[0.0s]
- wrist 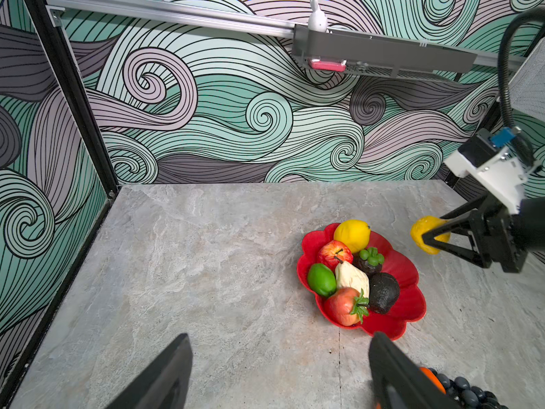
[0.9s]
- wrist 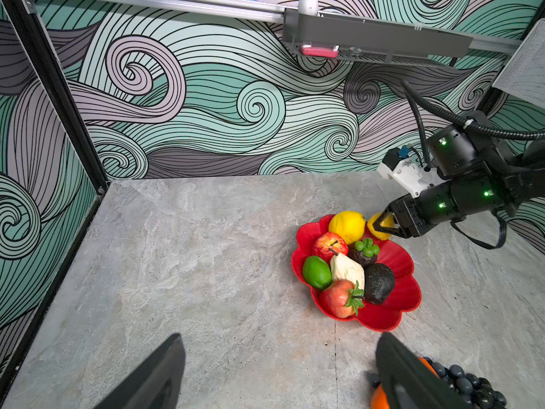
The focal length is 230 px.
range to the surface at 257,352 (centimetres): 36.8
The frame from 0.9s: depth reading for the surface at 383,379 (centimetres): 8.5
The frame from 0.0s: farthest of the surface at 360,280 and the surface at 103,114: surface at 103,114
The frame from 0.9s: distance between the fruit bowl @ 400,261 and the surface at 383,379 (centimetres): 45.9
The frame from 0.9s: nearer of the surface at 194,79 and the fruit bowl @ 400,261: fruit bowl @ 400,261
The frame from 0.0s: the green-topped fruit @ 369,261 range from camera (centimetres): 46.7
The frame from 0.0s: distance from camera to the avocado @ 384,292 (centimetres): 41.8
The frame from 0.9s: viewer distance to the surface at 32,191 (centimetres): 45.5
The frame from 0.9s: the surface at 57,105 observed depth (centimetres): 52.8
